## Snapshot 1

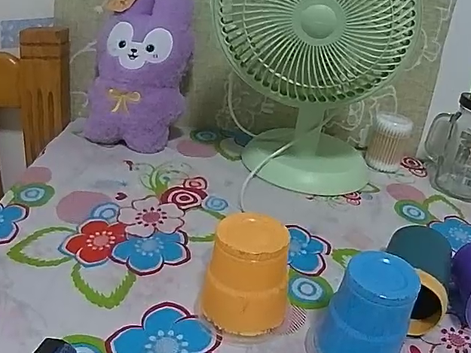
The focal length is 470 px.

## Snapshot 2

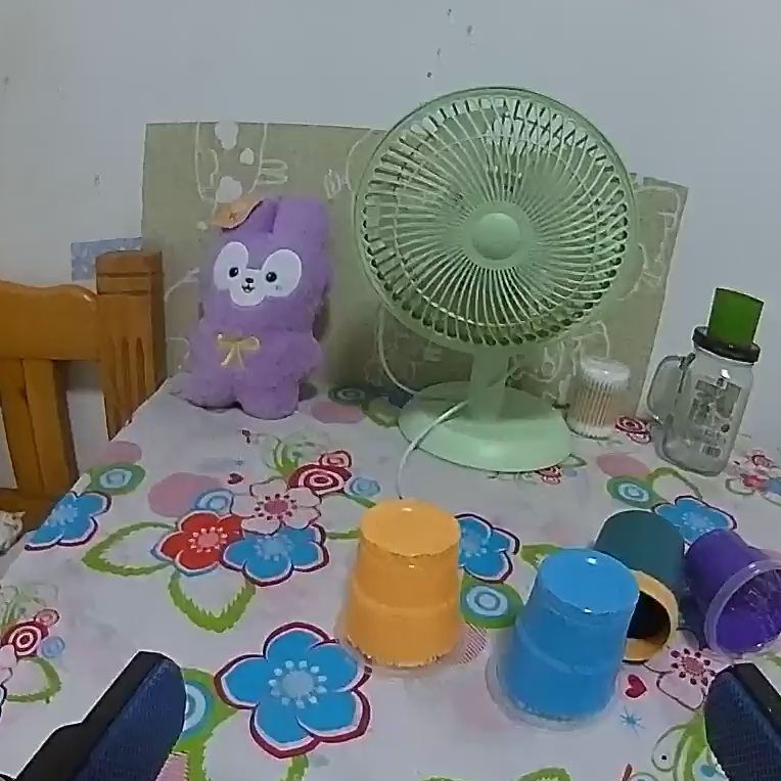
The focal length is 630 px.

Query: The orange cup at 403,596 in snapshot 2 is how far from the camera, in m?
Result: 0.317
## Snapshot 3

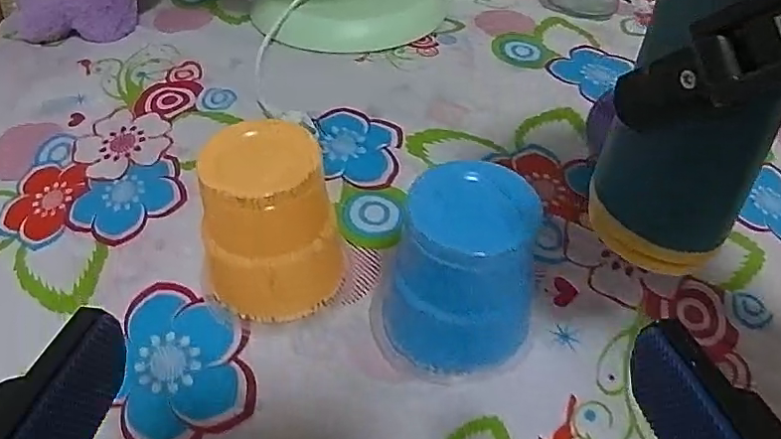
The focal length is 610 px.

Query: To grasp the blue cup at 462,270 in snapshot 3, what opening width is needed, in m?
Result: 0.055
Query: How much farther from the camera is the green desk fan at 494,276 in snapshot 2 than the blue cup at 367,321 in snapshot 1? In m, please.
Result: 0.155
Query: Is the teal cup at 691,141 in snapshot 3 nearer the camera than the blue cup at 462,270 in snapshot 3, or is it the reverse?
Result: teal cup
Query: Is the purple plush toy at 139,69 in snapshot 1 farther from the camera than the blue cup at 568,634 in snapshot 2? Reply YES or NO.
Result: YES.
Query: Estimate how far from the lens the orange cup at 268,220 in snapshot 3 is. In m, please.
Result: 0.238
